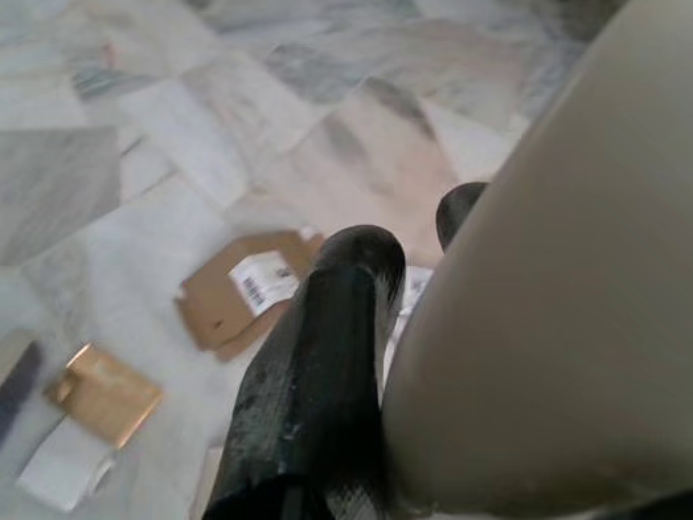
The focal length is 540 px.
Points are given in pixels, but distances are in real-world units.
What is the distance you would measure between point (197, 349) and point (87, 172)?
15.84 inches

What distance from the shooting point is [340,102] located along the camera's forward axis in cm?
112.0

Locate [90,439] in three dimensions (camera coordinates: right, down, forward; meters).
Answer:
(-0.335, 0.235, 0.715)

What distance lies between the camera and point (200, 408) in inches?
29.87

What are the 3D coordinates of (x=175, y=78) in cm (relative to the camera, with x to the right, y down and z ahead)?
(-35.5, -37.5, 110.2)

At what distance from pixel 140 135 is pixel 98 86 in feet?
0.545

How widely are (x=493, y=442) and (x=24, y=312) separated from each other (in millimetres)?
894

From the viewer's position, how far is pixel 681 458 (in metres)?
0.071

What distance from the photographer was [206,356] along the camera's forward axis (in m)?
0.800

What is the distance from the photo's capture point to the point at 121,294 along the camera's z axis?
2.764 feet

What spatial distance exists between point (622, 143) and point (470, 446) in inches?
2.04

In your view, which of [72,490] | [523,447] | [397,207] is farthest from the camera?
[397,207]

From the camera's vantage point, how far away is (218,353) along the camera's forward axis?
0.796 meters

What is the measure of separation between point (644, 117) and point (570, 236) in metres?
0.016

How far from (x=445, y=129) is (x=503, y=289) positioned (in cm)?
109.4

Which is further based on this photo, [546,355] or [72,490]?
[72,490]

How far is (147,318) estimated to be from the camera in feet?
2.711

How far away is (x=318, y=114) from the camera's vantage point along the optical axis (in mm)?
1091

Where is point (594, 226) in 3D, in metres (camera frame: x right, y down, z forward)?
(0.030, -0.004, 0.064)

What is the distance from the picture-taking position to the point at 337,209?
3.170 ft

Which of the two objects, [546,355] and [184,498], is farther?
[184,498]

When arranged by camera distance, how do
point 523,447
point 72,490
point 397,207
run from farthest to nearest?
point 397,207 > point 72,490 > point 523,447

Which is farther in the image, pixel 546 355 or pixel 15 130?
pixel 15 130
